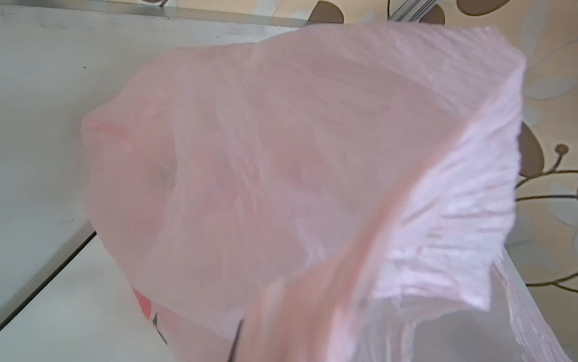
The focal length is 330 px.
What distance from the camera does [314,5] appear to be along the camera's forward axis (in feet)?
1.882

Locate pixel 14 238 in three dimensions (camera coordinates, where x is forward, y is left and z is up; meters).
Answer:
(0.254, 0.222, -0.043)

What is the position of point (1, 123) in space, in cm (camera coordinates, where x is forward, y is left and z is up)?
(27.4, 26.0, 4.8)

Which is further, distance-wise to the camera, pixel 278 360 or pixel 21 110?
pixel 21 110

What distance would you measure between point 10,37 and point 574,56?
77.0 centimetres

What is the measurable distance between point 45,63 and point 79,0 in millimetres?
109

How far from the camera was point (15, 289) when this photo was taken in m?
0.244

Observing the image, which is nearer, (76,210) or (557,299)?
(76,210)

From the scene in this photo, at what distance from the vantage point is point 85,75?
329 mm

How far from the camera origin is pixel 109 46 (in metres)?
0.355

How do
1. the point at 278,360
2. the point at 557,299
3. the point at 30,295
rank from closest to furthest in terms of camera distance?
1. the point at 278,360
2. the point at 30,295
3. the point at 557,299

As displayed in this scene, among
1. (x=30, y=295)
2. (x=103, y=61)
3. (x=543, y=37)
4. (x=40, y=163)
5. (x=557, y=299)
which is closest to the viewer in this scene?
(x=30, y=295)

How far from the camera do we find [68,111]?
30.7 cm

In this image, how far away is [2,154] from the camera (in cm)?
26.7

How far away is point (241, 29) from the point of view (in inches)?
18.85

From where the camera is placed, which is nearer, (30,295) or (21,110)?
(30,295)

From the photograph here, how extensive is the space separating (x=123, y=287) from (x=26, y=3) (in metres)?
0.316

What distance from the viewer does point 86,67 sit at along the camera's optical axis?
1.088ft

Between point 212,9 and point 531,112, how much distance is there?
0.566 meters

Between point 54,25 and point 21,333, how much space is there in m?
0.286

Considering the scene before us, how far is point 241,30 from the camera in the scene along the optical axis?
0.477 m

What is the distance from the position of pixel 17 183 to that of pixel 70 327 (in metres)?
0.122

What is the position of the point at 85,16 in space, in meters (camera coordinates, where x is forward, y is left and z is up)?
(0.353, 0.238, 0.179)
